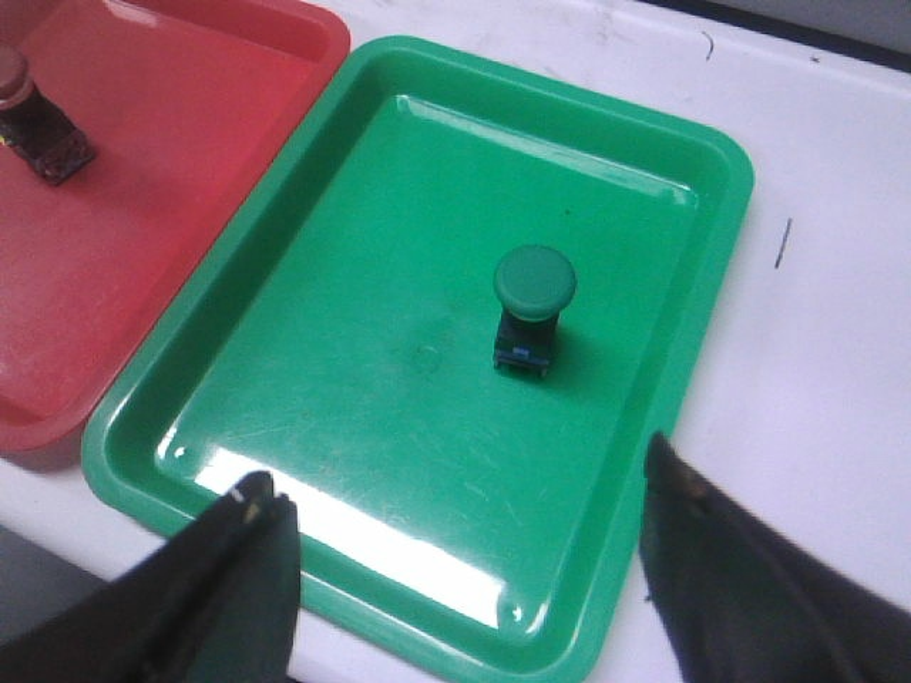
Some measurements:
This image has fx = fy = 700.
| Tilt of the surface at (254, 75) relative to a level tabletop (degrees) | 1 |
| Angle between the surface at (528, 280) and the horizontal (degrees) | 3 |
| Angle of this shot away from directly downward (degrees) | 26 |
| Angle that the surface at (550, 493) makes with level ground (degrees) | 0 |
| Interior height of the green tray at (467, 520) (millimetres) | 29 |
